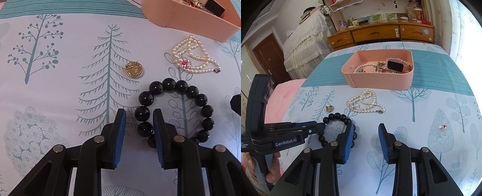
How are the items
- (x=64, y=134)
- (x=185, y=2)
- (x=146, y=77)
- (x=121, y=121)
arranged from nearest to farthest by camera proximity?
(x=121, y=121) < (x=64, y=134) < (x=146, y=77) < (x=185, y=2)

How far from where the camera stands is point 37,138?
0.411ft

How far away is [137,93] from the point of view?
0.145 m

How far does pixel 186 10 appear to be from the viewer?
5.18 inches

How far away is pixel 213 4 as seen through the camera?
0.512ft

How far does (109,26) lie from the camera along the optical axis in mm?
160

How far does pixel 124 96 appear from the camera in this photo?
5.64 inches

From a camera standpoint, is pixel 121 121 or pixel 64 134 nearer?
pixel 121 121

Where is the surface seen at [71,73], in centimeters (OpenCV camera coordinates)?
(-5.4, -2.5, 14.3)

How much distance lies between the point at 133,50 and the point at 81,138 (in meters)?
0.113

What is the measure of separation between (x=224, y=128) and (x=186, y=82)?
8.8cm

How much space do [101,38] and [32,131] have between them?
0.445ft

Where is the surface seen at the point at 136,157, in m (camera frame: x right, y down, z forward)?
(0.014, 0.061, 0.131)

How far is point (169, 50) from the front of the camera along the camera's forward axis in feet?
0.528

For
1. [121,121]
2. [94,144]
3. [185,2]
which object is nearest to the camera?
[94,144]

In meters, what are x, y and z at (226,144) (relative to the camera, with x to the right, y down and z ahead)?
(0.139, 0.071, 0.140)

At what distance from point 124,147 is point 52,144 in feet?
0.243

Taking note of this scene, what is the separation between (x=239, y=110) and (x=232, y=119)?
65mm

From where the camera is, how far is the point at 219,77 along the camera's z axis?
16.0 cm

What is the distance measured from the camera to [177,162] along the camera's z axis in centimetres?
7.0

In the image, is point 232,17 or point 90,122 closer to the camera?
point 90,122

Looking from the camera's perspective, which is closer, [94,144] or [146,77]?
[94,144]

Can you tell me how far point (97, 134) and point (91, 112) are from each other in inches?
0.88
